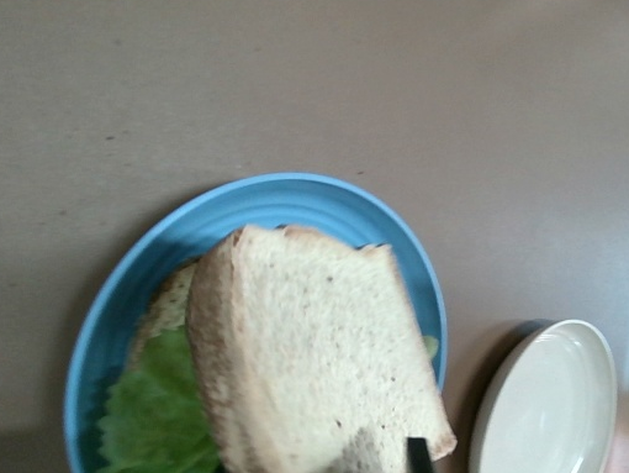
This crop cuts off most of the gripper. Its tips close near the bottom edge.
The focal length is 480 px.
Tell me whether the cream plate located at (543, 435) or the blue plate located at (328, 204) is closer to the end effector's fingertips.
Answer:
the blue plate
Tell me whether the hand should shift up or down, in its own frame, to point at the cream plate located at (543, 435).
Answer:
down
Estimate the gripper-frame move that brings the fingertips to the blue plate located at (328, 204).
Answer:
0.7 cm left / 9.5 cm up / 9.0 cm forward
